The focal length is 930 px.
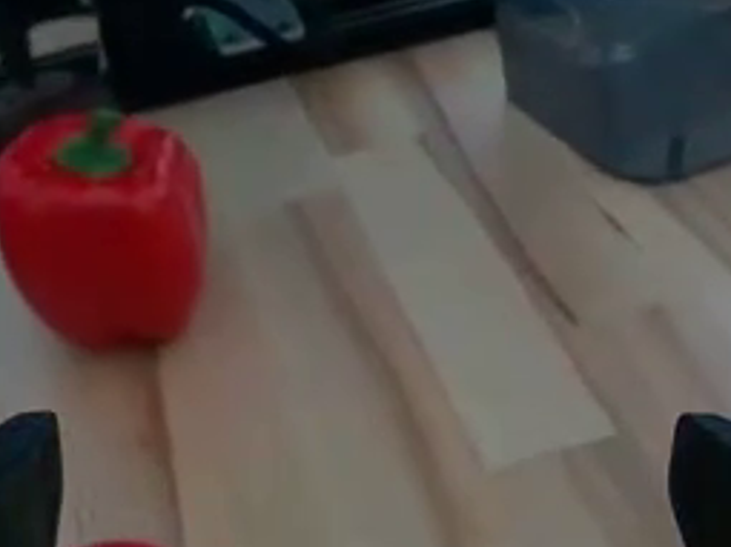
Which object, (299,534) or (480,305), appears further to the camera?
(480,305)

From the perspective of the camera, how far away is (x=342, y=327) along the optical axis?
0.339 m

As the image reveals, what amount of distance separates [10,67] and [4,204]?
0.069 meters

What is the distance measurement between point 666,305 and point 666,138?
81 mm

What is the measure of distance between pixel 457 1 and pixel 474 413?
306mm

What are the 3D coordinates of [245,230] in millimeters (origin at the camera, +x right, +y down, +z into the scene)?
(-52, -18, 400)

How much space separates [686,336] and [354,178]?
166 mm

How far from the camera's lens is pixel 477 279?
1.160ft

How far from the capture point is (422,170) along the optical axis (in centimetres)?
42.2

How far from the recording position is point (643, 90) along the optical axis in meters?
0.367

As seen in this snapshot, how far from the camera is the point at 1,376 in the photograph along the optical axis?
0.340m

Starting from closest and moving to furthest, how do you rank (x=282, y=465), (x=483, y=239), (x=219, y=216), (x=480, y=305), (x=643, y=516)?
(x=643, y=516) → (x=282, y=465) → (x=480, y=305) → (x=483, y=239) → (x=219, y=216)

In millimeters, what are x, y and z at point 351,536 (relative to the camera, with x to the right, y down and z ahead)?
(-4, 75, 265)

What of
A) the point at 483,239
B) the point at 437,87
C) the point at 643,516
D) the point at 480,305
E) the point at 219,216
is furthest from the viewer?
the point at 437,87

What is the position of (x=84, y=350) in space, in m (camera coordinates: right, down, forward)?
(-0.107, 0.029, 0.347)

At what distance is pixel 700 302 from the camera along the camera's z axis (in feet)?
1.078

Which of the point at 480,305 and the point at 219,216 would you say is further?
the point at 219,216

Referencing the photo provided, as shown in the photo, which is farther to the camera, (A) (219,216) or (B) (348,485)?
(A) (219,216)

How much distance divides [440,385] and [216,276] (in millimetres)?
113

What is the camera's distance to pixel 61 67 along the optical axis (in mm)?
537

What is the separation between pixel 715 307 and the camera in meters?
0.325

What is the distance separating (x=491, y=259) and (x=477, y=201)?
0.041 metres

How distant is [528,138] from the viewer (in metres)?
0.432
